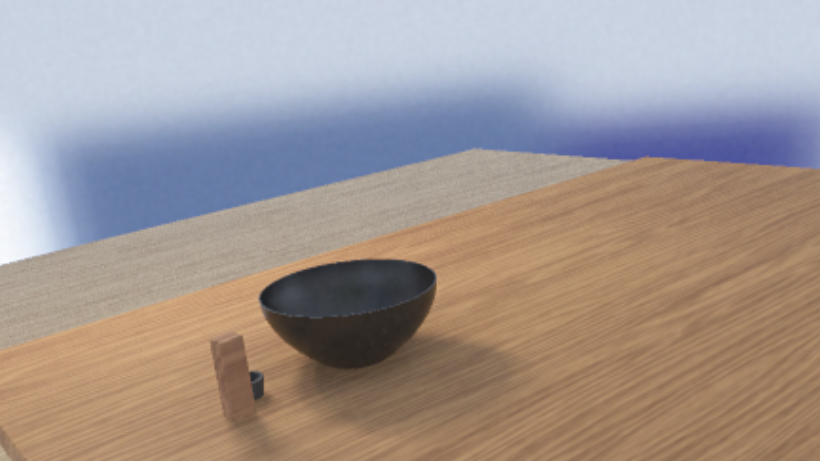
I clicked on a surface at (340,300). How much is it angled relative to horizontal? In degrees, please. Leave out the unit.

54

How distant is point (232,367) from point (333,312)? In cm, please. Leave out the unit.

19.9

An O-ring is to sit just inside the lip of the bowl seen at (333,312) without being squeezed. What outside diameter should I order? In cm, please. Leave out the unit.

17.5

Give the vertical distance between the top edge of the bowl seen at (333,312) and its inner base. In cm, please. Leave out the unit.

6.8

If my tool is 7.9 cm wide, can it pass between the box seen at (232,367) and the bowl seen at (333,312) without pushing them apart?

Nope

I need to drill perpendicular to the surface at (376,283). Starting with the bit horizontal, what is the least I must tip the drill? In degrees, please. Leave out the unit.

26

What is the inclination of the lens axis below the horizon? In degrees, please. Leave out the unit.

14

